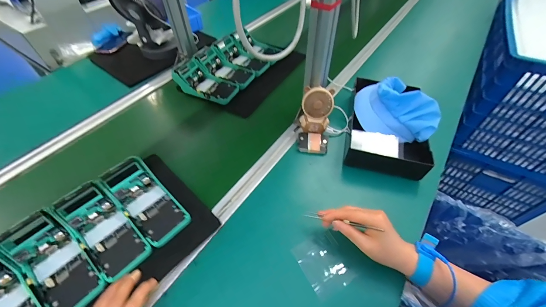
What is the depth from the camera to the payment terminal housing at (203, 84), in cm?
67.9
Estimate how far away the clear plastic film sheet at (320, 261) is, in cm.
42.5
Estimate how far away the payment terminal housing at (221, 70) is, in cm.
72.8
